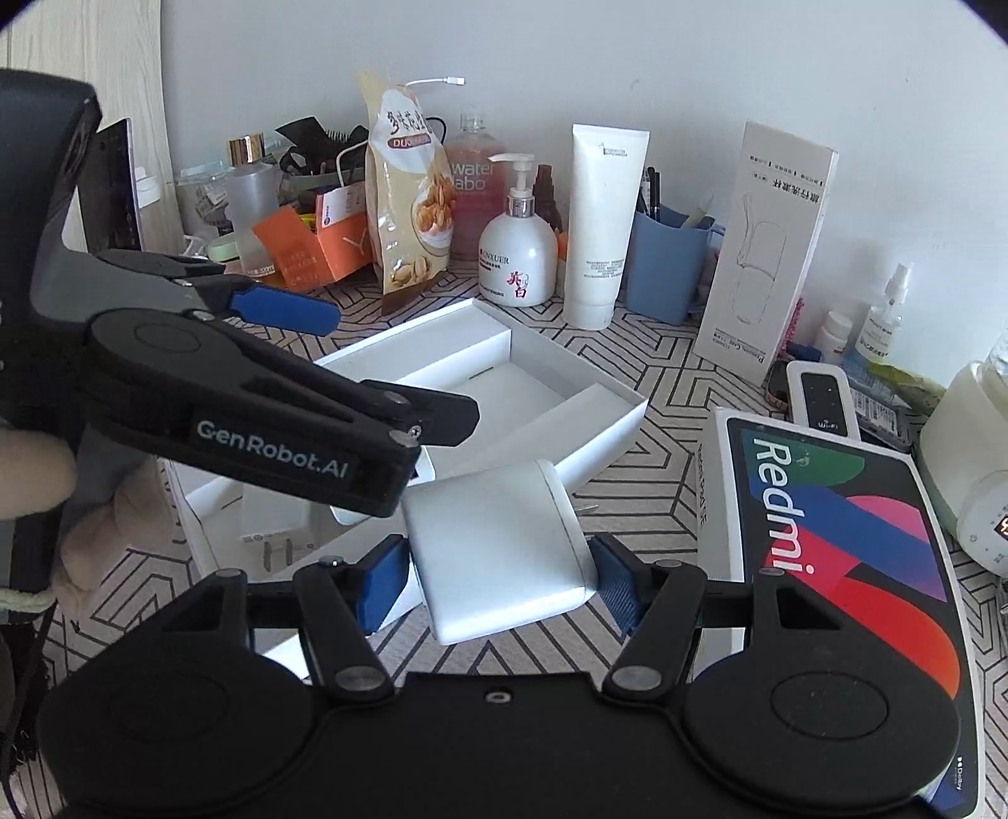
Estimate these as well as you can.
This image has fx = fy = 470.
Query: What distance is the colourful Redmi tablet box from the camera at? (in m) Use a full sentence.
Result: From where the picture was taken, the colourful Redmi tablet box is about 0.190 metres away.
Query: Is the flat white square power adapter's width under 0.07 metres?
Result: Yes
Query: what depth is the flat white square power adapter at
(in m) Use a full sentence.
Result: The range from the camera to the flat white square power adapter is 0.128 metres.
